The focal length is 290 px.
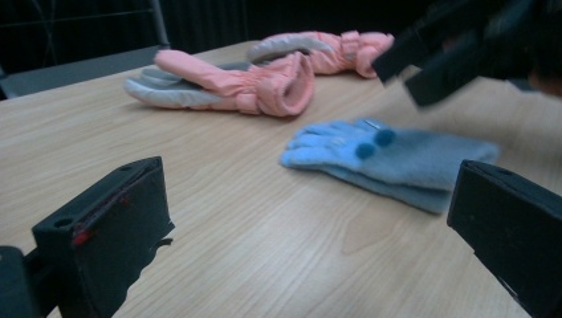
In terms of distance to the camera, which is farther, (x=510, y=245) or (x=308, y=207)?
(x=308, y=207)

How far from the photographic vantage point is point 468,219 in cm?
8.3

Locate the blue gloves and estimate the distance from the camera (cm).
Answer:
(390, 155), 19.1 cm

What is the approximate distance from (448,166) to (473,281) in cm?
6.3

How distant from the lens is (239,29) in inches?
58.17

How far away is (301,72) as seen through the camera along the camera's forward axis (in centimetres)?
33.6

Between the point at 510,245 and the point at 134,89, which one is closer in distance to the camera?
the point at 510,245

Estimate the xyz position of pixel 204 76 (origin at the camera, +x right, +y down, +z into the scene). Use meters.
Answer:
(-0.079, -0.086, 0.298)

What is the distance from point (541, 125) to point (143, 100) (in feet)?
1.342

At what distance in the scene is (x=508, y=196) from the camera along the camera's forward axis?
0.070 metres

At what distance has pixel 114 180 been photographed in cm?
7.0

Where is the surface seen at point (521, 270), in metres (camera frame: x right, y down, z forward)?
(0.057, 0.026, 0.068)

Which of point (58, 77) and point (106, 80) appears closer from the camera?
point (106, 80)

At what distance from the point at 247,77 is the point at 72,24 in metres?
1.454

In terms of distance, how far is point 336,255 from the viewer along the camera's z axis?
0.518ft

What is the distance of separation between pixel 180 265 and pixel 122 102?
0.281 m

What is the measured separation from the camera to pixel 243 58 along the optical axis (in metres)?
0.516

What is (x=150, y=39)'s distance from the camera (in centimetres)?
150.1
